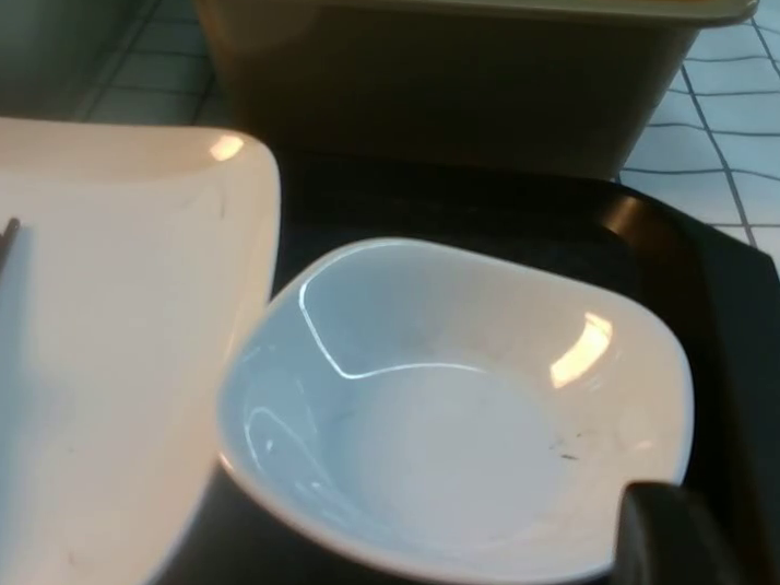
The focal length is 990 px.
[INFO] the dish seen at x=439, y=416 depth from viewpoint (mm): 313
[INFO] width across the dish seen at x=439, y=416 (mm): 129
